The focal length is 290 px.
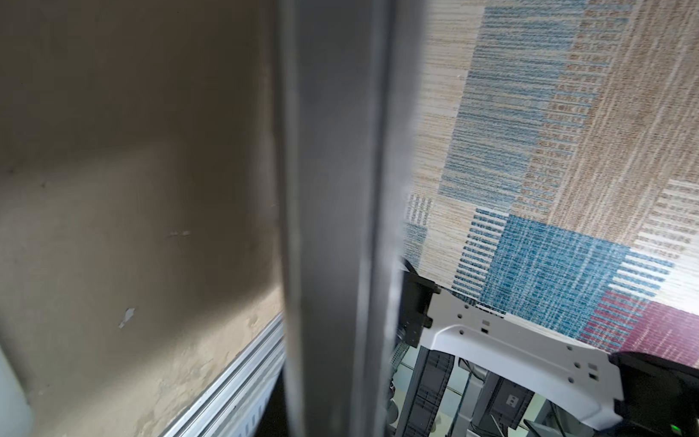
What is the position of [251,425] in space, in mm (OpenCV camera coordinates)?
(-106, 206, 310)

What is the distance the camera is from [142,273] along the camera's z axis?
151 millimetres

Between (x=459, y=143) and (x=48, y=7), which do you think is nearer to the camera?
(x=48, y=7)

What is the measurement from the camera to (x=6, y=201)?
94 mm

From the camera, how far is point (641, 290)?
556 millimetres

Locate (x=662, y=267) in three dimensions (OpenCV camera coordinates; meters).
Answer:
(0.531, 0.076, 0.532)

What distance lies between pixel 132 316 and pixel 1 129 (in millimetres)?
103

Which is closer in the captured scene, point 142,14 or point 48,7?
point 48,7

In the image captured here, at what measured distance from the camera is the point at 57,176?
0.346 ft

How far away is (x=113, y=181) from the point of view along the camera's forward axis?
0.409 ft

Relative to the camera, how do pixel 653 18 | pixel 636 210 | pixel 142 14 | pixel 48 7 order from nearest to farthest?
pixel 48 7 < pixel 142 14 < pixel 653 18 < pixel 636 210

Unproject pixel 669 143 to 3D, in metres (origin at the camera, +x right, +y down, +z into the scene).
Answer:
(0.499, -0.112, 0.480)

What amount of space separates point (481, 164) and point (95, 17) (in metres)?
0.614

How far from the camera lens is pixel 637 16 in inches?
17.76

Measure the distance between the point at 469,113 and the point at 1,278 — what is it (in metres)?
0.638

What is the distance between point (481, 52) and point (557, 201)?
0.975ft

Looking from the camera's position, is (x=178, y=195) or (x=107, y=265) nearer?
(x=107, y=265)

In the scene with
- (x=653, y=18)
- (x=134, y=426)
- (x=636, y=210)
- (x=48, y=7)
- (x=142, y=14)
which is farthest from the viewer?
(x=636, y=210)

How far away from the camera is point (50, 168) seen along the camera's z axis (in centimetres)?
10.3

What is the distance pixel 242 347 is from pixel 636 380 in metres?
0.408

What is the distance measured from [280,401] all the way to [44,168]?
120 mm

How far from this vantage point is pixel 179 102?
142 millimetres

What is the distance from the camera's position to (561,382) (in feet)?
1.086
